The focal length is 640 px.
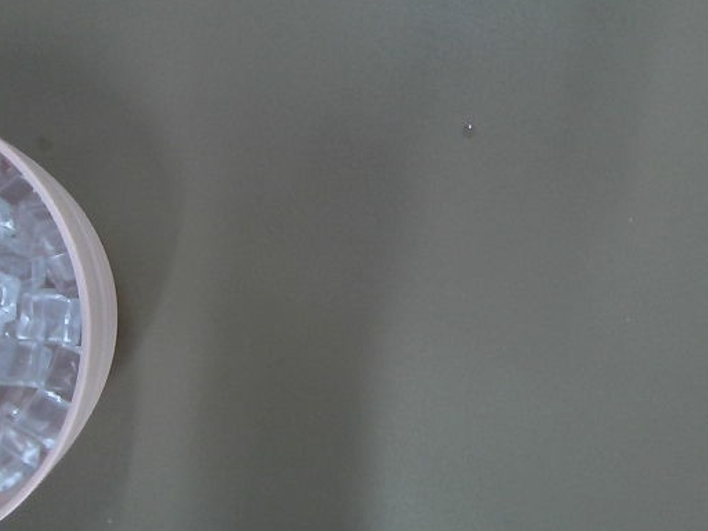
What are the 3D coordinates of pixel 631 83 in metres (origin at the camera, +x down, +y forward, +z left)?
(-0.096, 0.332, -0.146)

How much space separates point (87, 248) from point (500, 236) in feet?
0.670

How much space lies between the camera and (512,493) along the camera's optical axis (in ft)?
1.132

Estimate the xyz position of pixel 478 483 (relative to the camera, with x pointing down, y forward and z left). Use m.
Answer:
(0.118, 0.347, -0.067)

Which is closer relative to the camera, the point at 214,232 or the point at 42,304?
the point at 42,304

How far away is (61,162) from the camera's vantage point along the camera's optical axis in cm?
36.2

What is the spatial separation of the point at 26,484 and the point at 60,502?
0.363 feet

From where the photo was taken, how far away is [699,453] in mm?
335

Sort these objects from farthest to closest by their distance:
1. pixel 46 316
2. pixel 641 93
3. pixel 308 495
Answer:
pixel 308 495
pixel 641 93
pixel 46 316

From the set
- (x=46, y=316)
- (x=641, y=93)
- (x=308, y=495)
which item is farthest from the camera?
(x=308, y=495)

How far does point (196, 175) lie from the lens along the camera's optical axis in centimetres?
35.5

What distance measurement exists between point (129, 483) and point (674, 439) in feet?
0.982

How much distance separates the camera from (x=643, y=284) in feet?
1.100

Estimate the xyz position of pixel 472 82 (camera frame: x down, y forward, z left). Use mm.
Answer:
(-99, 340, -64)

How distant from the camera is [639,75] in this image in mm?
332

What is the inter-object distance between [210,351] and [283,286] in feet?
0.181

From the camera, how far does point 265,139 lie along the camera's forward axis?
0.351 m

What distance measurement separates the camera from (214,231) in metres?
0.355

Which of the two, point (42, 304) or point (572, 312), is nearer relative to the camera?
point (42, 304)

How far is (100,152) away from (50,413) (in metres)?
0.145

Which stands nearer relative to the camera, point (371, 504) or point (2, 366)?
point (2, 366)

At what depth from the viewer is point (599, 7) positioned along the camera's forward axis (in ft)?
1.092

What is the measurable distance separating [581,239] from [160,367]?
24.1 centimetres
